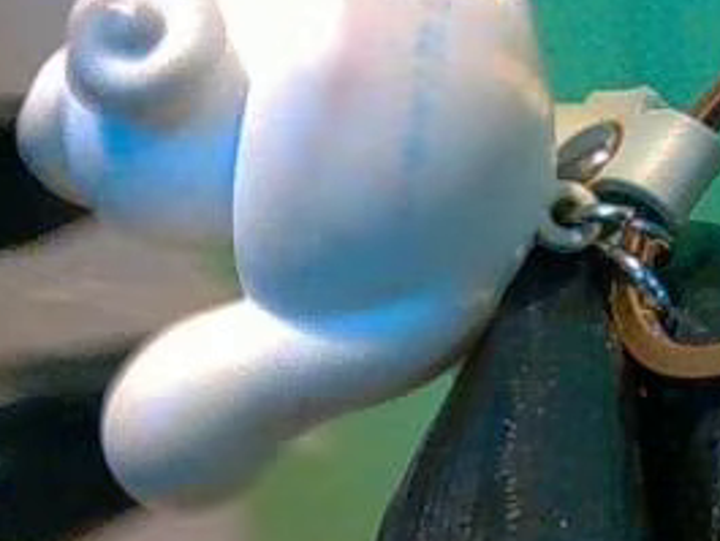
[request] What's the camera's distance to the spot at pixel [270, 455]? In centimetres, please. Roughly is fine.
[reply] 8 centimetres
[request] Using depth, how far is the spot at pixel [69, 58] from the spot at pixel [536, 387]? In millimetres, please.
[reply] 41 millimetres
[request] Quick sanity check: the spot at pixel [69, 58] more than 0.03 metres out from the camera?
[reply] yep
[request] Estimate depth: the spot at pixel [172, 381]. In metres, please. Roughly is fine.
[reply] 0.08 metres
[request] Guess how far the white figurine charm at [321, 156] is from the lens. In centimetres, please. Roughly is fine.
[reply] 8 centimetres
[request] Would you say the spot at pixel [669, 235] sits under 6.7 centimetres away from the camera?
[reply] nope
